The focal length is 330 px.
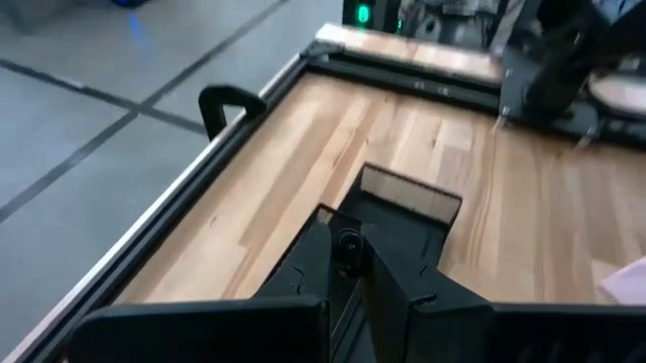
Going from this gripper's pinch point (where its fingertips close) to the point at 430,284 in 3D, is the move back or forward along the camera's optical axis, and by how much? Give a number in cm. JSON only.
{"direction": "back", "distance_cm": 4.4}

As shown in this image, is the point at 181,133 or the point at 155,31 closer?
the point at 181,133

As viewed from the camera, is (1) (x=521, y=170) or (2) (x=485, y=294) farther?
(1) (x=521, y=170)

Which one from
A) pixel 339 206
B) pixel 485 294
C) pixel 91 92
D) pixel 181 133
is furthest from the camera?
pixel 91 92

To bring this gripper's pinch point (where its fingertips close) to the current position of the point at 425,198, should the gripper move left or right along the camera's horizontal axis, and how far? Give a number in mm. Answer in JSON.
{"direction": "right", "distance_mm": 94}

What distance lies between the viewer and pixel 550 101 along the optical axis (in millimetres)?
444

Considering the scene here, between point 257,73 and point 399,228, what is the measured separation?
2.15 metres

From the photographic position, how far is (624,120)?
0.44m

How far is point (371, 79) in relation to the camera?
527 millimetres

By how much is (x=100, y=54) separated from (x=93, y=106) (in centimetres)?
67.3

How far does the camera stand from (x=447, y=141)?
1.468 feet

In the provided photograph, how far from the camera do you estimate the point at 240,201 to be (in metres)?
0.38

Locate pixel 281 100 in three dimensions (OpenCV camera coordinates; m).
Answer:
(-0.068, -0.130, 0.504)

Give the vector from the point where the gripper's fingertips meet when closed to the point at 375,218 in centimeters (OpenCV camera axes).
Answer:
(4.5, 1.8, 24.8)

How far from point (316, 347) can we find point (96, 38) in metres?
3.31

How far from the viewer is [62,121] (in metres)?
1.88

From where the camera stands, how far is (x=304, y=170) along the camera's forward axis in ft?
1.34

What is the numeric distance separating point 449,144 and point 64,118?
226.7cm

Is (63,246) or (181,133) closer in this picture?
(63,246)

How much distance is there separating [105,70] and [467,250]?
105.90 inches

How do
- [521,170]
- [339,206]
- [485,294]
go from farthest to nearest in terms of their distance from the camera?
[521,170] > [339,206] > [485,294]

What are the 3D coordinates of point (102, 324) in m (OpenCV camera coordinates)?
(-0.024, 0.015, 0.035)

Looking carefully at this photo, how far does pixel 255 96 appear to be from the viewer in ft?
1.46

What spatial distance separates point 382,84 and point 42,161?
1917mm

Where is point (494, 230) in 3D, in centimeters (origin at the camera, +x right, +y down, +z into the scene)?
(18.3, 5.0, 35.3)

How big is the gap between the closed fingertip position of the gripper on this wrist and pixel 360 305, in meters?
0.20

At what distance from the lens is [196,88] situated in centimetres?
212.1
